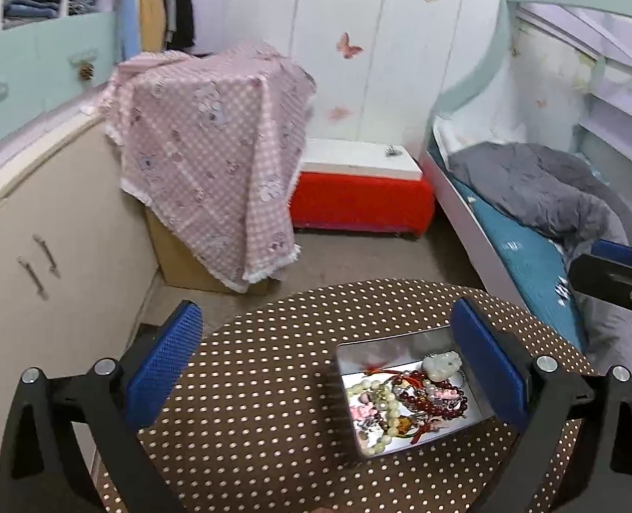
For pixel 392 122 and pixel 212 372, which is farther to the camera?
pixel 392 122

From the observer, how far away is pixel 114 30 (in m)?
0.60

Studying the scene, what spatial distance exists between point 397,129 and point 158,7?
49.87 inches

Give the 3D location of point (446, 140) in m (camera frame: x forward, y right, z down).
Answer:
(1.322, 0.631, -0.548)

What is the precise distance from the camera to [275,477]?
200 millimetres

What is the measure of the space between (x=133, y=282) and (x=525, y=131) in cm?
211.7

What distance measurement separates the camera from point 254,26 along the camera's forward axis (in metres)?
1.09

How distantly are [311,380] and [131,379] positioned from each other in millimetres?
221

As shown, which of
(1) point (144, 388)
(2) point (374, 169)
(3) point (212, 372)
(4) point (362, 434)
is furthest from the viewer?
(2) point (374, 169)

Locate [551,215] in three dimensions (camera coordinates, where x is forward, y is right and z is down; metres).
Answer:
(0.902, 0.878, -0.123)

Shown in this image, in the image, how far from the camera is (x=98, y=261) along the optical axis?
0.71 m

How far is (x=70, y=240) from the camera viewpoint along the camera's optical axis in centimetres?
57.2

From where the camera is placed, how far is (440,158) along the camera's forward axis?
1.36m

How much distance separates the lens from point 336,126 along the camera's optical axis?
4.780ft

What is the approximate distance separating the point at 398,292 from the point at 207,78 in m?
0.69

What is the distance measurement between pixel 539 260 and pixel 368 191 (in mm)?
775

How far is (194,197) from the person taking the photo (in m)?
0.86

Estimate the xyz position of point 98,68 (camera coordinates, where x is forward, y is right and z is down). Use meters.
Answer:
(0.609, -0.654, -0.519)

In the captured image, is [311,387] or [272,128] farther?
[272,128]

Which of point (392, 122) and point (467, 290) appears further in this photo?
point (392, 122)

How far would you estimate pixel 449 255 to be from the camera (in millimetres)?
1492

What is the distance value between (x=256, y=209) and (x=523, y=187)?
1043mm

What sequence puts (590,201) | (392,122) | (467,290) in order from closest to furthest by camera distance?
(467,290) → (590,201) → (392,122)
